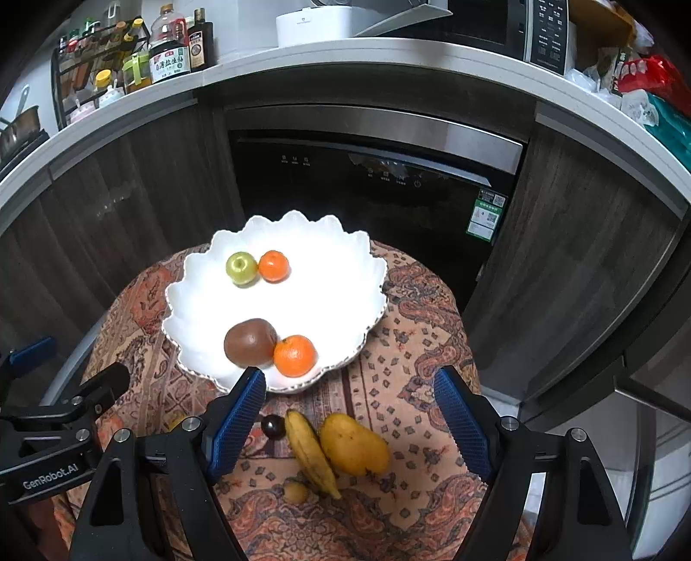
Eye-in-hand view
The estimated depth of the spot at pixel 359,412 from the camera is 27 centimeters.
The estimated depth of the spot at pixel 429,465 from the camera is 23 centimeters.
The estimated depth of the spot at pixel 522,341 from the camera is 51 centimeters.
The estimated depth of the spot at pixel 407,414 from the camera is 27 centimeters.
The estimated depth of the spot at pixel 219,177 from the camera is 58 centimeters.
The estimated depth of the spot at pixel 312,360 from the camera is 27 centimeters.
